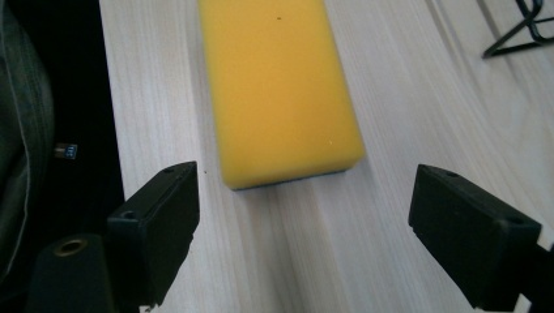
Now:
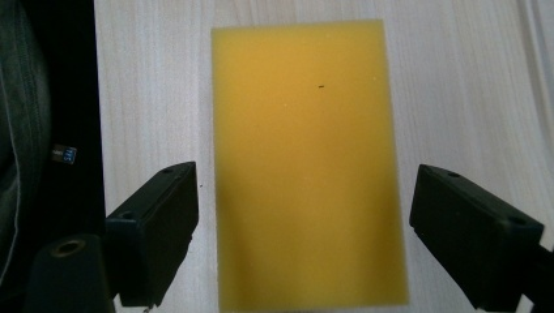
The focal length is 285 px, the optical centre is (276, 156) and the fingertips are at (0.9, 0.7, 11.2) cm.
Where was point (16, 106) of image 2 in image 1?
[24, 106]
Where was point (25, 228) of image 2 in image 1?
[33, 214]
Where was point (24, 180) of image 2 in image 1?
[33, 168]
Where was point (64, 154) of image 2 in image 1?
[66, 151]
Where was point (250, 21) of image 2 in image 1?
out of view
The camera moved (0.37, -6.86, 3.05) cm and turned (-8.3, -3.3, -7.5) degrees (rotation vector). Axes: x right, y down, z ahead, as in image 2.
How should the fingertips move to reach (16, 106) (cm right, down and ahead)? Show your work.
Match in image 1: (24, 106)
Lens distortion: small
With the camera's turn undone = (24, 106) rotated by (8.3, 3.3, 7.5) degrees = (53, 34)
Disparity in y = 34 - 106 = -72 px
Pixels from centre = 34 - 156 = -122 px
Depth = (focal length * move down - pixels from centre * move ahead) / disparity = (285 * (-6.86) - (-122) * 3.05) / (-72) = (-1955.1 - (-372.1)) / (-72) = -1583 / (-72) = 22.0 cm
Right of the camera ~ -20.3 cm
Down from the camera ~ -3.9 cm
From the fingertips = (right, down, depth) - fingertips = (-20.3, -3.9, 22.0) - (0.9, 0.7, 11.2) = (-21.2, -4.6, 10.8) cm
Would closing now pinch that exact spot? no
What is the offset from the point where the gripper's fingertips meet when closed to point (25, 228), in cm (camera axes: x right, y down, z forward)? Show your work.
Match in image 1: (33, 214)
Lens distortion: small
With the camera's turn undone = (33, 214) rotated by (8.3, 3.3, 7.5) degrees = (60, 141)
Disparity in y = 141 - 228 = -87 px
Pixels from centre = 141 - 156 = -15 px
Depth = (focal length * move down - pixels from centre * move ahead) / disparity = (285 * (-6.86) - (-15) * 3.05) / (-87) = (-1955.1 - (-45.75)) / (-87) = -1909.35 / (-87) = 21.9 cm
Right of the camera ~ -19.5 cm
Down from the camera ~ 5.7 cm
From the fingertips = (right, down, depth) - fingertips = (-19.5, 5.7, 21.9) - (0.9, 0.7, 11.2) = (-20.4, 5.0, 10.7) cm
Would closing now pinch that exact spot? no
